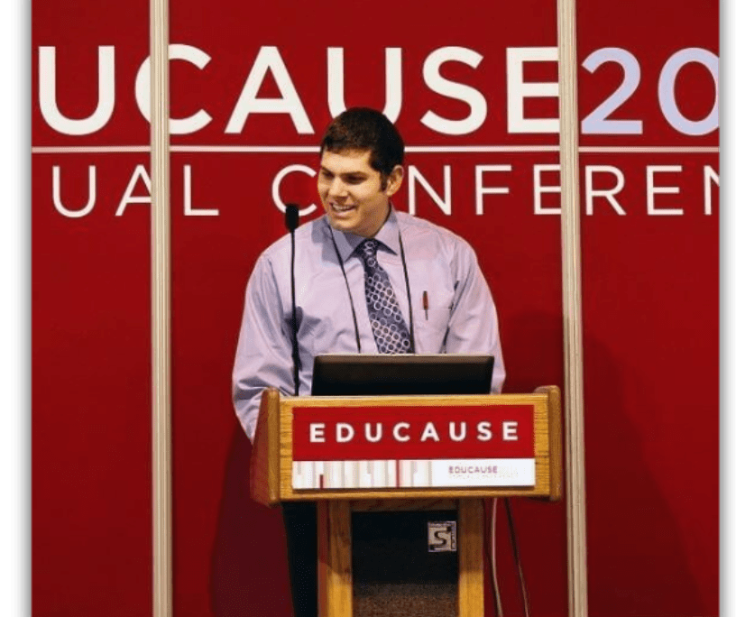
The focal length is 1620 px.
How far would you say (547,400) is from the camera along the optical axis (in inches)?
182

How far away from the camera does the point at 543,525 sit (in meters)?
5.68

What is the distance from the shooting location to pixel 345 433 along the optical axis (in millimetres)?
4571

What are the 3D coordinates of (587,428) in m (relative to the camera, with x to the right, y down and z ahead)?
(0.77, 0.42, 5.65)

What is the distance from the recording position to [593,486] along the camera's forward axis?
5.65 meters

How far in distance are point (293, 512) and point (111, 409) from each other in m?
0.89

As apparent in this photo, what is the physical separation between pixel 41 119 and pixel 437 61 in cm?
136

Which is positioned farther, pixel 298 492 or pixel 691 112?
pixel 691 112

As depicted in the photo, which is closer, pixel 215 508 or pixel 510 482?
pixel 510 482

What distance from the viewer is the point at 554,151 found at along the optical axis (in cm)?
559

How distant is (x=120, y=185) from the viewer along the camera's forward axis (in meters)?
5.57

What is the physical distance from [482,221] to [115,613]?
185 centimetres

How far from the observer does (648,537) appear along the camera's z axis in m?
5.64

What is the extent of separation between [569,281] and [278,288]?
1.02m

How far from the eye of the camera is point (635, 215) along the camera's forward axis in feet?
18.4

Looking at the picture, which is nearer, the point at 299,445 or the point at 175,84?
the point at 299,445

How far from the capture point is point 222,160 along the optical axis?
5576 mm

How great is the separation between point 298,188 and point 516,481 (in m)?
1.49

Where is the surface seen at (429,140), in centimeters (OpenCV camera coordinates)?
(21, -58, 560)

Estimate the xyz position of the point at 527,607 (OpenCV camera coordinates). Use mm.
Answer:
(528, 992, 5373)

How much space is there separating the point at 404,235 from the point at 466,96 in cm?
53
